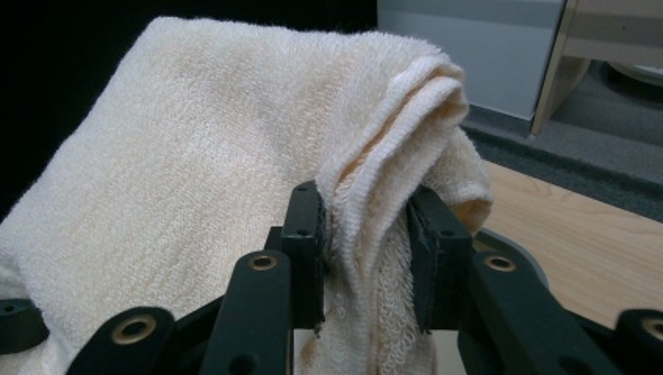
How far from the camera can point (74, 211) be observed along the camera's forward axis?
127mm

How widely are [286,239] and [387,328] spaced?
3.6cm

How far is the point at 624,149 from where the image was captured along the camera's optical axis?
1.193 metres

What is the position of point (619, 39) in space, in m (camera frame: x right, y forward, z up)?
(0.853, 0.996, 0.435)

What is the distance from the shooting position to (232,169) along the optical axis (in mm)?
117

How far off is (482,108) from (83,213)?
1480mm

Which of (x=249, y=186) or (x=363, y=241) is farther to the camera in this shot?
(x=249, y=186)

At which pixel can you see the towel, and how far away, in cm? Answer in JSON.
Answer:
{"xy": [194, 180], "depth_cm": 12.1}

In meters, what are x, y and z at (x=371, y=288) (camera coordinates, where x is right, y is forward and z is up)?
(0.010, 0.084, -0.025)

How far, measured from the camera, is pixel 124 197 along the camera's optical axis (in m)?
0.124

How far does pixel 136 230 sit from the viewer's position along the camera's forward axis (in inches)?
4.67

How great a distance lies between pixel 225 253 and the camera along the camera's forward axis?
4.39 inches

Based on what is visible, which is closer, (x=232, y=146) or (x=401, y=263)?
(x=401, y=263)

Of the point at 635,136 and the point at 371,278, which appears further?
the point at 635,136

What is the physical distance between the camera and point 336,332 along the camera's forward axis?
8.8 centimetres

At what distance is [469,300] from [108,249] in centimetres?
11.7

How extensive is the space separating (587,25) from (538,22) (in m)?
0.131

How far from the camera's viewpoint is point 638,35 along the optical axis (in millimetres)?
966
